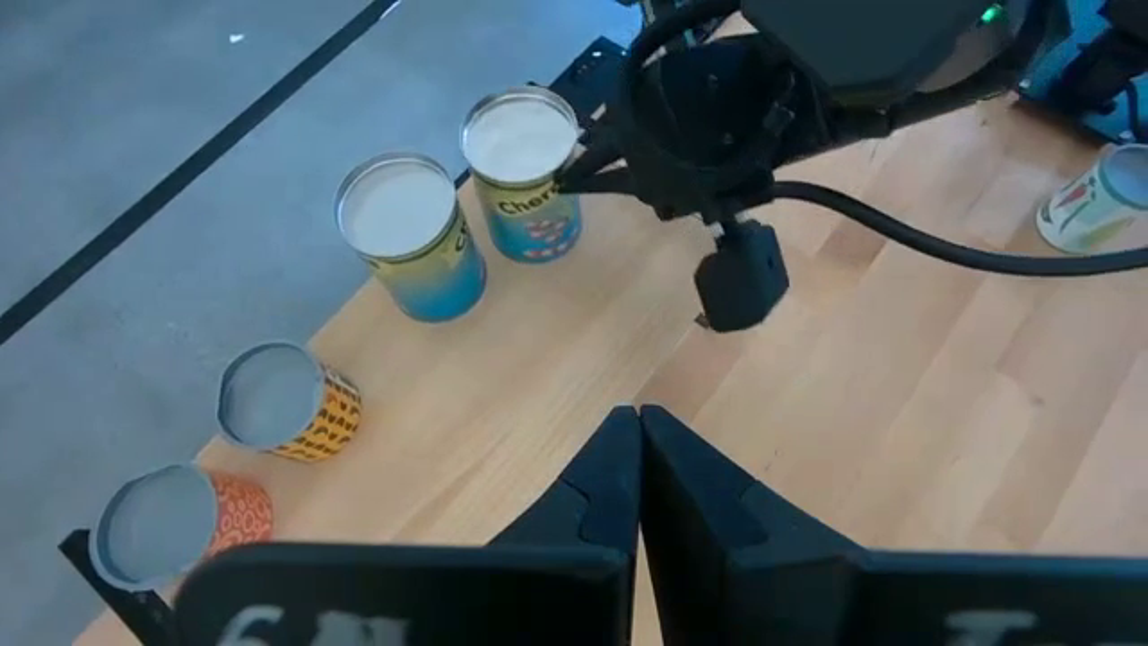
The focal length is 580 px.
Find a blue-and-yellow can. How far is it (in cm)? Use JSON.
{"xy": [400, 218], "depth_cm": 31.8}
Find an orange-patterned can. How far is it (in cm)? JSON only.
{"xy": [289, 401], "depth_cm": 32.4}
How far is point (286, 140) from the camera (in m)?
1.704
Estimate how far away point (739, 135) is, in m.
0.218
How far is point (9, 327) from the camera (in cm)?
152.2
